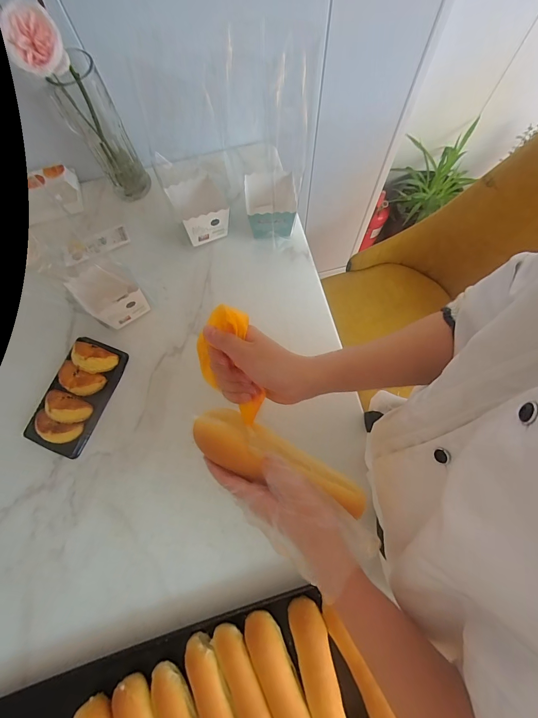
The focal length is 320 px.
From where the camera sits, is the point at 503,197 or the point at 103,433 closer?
the point at 103,433

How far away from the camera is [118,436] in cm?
54.6

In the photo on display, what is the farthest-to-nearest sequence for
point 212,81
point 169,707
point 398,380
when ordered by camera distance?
point 212,81 → point 169,707 → point 398,380

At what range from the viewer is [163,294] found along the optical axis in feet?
2.028

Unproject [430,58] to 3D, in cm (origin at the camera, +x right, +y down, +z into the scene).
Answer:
(35.2, -65.4, 70.5)

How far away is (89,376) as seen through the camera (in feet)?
1.796

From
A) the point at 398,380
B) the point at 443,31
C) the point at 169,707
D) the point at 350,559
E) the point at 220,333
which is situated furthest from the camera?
the point at 443,31

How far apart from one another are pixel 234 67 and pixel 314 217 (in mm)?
769

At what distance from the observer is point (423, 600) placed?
10.42 inches

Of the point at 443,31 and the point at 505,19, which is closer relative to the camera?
the point at 443,31

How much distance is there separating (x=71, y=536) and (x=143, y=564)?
0.121 m

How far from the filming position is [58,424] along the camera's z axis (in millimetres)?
527

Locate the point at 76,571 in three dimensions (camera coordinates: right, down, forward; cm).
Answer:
(-29.0, 32.0, 48.7)

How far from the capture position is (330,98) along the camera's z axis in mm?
747

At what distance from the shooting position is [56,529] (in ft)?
1.650

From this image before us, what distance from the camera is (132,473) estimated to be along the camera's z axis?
534mm

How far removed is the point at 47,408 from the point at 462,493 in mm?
578

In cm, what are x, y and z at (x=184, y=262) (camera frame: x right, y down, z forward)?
(-16.6, -18.9, 63.5)

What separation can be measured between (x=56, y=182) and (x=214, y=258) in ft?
1.078

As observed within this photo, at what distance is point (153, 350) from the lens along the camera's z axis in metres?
0.591

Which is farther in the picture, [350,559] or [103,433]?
[103,433]

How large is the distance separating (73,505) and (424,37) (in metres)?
1.061

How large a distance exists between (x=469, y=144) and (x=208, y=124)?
1.014 meters
